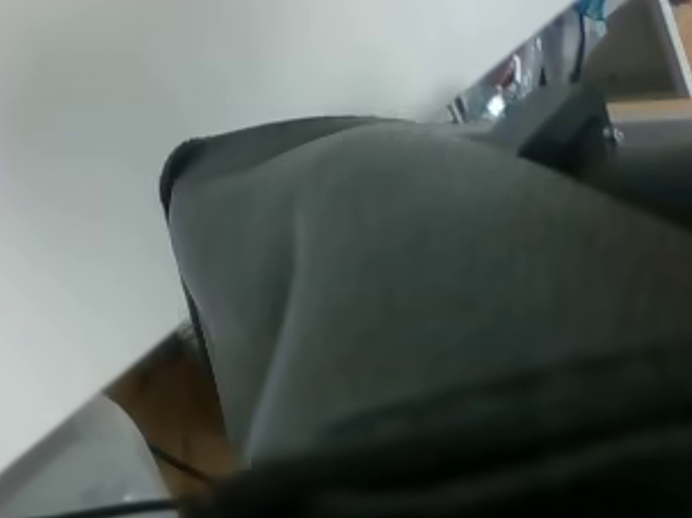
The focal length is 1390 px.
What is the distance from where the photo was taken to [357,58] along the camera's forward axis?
0.517m

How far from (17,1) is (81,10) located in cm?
2.3

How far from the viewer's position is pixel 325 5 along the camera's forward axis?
1.645ft

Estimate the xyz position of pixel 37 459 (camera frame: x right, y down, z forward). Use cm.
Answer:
(-11.7, 7.7, 54.8)

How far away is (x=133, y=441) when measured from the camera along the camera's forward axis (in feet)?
1.961

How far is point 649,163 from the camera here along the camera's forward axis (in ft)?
1.718

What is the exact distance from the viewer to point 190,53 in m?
0.447

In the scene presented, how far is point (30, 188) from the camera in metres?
0.397

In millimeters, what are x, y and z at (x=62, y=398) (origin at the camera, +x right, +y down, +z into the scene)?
(-80, 40, 406)

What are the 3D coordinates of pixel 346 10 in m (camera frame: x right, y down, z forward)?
(0.000, -0.091, 0.512)

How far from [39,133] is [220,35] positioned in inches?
3.25

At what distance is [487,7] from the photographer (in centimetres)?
59.2

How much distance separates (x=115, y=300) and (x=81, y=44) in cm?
7.5

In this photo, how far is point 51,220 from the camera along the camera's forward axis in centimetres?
40.3

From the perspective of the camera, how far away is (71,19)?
0.408 m

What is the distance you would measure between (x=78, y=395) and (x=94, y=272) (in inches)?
1.42
